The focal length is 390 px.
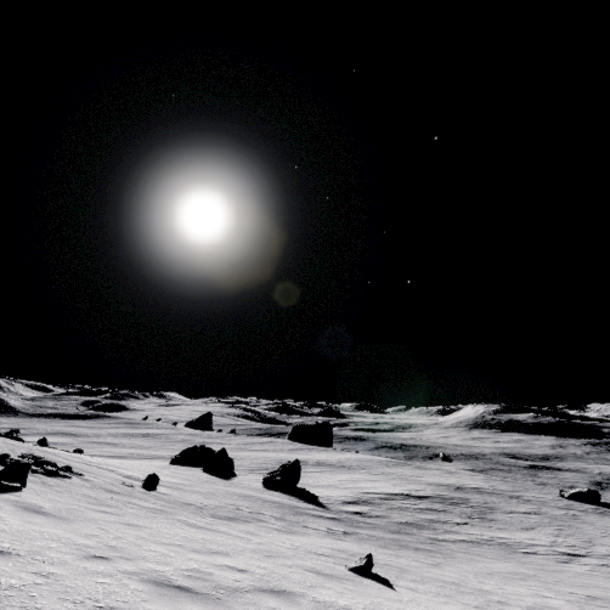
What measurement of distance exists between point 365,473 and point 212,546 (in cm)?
3582

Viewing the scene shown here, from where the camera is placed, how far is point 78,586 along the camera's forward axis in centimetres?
439

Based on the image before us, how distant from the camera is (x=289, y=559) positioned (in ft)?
29.0

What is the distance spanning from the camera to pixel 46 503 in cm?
834

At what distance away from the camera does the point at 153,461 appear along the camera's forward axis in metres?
46.2

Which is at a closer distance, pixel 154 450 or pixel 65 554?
pixel 65 554

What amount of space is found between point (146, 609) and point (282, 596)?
8.41 ft

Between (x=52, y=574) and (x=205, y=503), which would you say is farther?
(x=205, y=503)

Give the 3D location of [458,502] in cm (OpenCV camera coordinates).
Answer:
(1141, 1494, 2826)

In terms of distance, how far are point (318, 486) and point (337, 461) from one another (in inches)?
926

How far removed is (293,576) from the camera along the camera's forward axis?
7.34 meters

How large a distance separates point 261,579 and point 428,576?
21.4 feet

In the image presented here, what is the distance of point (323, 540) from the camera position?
1321 centimetres

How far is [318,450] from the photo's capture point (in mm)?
74502

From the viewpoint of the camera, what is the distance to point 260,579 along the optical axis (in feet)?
21.8

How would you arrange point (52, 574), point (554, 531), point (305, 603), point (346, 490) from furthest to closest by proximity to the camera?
point (346, 490) > point (554, 531) > point (305, 603) > point (52, 574)

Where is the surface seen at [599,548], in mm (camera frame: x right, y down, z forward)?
(14548, 12214, 18669)

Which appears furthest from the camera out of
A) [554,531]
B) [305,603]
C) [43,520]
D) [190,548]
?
[554,531]

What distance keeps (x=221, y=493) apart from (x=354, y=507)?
8.50 m

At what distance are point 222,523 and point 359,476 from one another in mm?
28706

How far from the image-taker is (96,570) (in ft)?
16.7

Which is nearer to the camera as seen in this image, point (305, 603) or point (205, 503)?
point (305, 603)

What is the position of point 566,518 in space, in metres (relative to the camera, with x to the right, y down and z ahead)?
(17.82, 14.77, 25.83)
